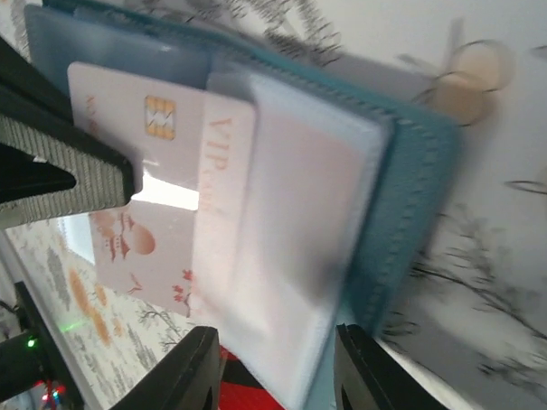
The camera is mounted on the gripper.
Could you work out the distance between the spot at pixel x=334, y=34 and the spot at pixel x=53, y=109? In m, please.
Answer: 0.083 metres.
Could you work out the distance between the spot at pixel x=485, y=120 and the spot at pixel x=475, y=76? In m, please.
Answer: 0.008 metres.
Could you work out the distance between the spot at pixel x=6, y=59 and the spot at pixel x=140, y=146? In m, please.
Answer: 0.051 metres.
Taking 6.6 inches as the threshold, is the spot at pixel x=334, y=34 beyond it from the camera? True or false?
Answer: False.
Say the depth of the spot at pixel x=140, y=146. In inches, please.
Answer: 4.4 inches.
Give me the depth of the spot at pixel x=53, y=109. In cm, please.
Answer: 11.3 centimetres.
